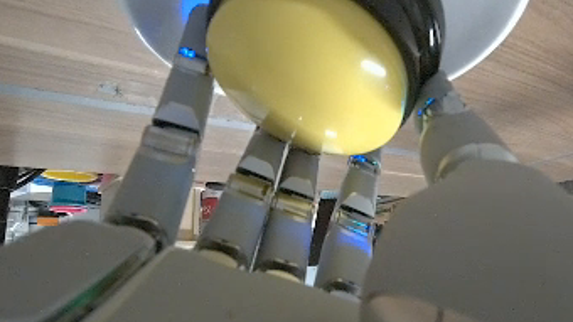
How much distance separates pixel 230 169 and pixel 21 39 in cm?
32.6

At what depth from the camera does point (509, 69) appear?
286 millimetres

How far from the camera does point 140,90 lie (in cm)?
33.9

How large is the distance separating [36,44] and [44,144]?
22.2cm

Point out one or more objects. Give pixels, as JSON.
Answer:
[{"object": "yellow-domed button", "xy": [307, 36]}]

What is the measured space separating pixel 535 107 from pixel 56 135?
19.79 inches

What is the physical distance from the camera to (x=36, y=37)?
273mm

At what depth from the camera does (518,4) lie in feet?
0.386

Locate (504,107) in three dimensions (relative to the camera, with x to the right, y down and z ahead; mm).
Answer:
(226, -52, 356)

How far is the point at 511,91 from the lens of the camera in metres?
0.324

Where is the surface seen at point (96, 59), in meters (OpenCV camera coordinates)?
(-0.128, -0.064, 0.295)

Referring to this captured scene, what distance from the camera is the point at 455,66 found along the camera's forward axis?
15.7 cm

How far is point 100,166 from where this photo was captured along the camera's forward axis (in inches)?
21.90

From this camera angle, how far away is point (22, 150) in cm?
49.3
